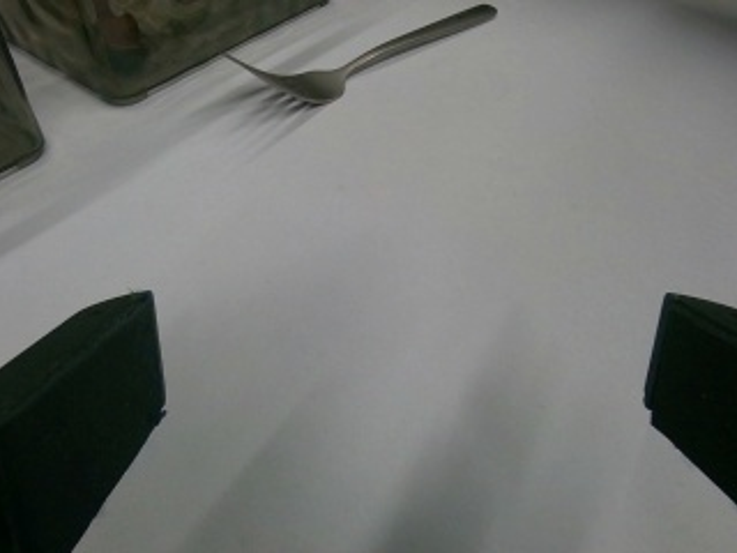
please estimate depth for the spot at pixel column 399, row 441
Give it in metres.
About 0.133 m
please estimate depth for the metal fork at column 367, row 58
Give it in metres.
About 0.247 m
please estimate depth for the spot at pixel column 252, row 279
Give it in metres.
About 0.158 m
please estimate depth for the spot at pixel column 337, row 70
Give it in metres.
About 0.236 m
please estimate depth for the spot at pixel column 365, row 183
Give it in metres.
About 0.194 m
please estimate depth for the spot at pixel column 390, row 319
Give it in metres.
About 0.157 m
